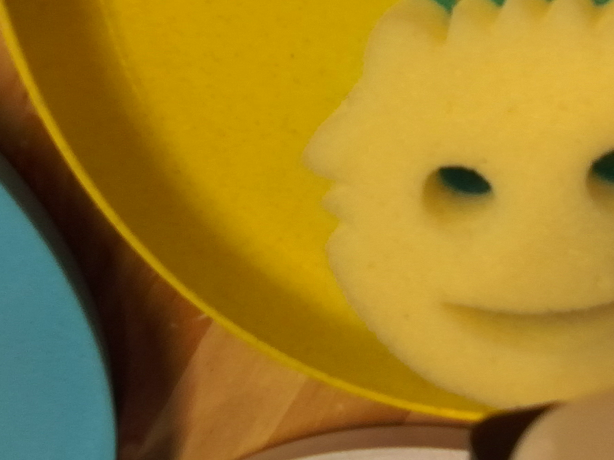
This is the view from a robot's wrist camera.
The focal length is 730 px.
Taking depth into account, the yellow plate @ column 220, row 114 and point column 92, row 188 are 3.7 cm apart.
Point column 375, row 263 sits 16.7 cm from the camera.
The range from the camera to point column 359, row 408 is 23.9 cm.
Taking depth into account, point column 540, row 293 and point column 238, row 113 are 9.2 cm apart.
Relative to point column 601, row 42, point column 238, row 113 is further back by 6.4 cm.
